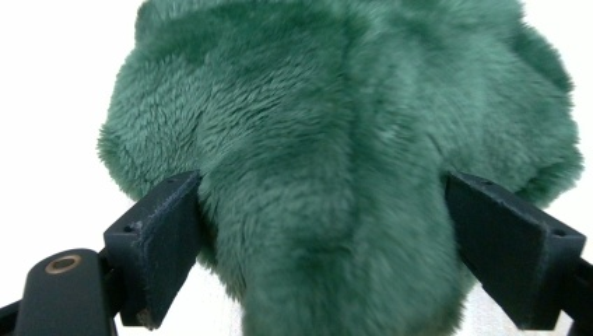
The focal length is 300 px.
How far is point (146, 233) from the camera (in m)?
0.069
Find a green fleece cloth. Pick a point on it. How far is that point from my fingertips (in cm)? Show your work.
Where the fingertips would meet: pixel (322, 188), depth ≈ 11.4 cm
Green fleece cloth: pixel (323, 101), depth ≈ 9.9 cm
Forward = object depth - fingertip depth = 9.9 - 11.4 = -1.5 cm
Right of the fingertips ≈ -0.1 cm
Down from the fingertips ≈ -2.9 cm
Distance = √(forward² + right² + down²) = √((-1.5)² + (-0.1)² + (-2.9)²) = 3.3 cm
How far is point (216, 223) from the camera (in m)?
0.094
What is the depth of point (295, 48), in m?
0.113
